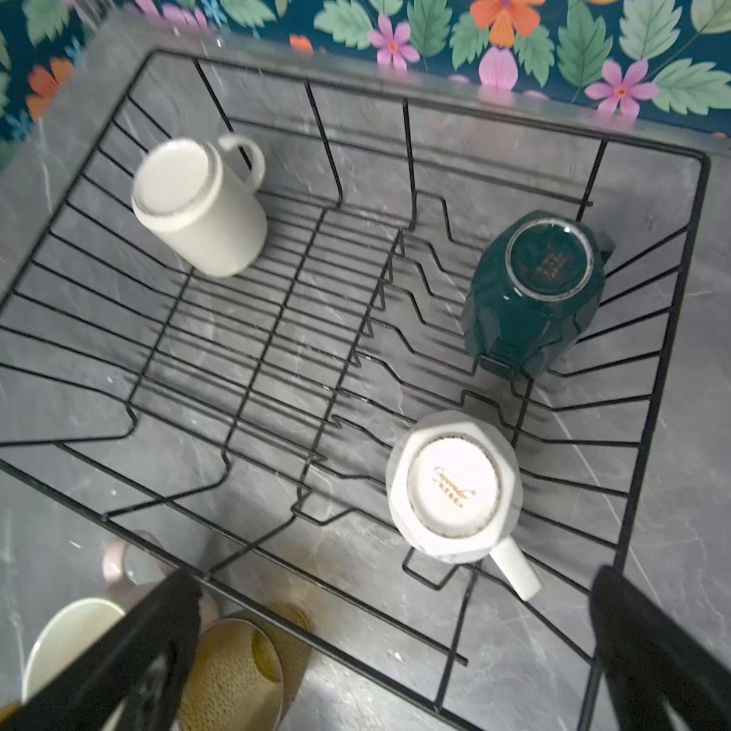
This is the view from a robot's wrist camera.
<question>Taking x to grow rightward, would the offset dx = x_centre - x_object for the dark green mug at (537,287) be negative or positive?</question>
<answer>negative</answer>
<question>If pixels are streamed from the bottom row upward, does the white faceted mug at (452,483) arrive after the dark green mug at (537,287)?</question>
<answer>no</answer>
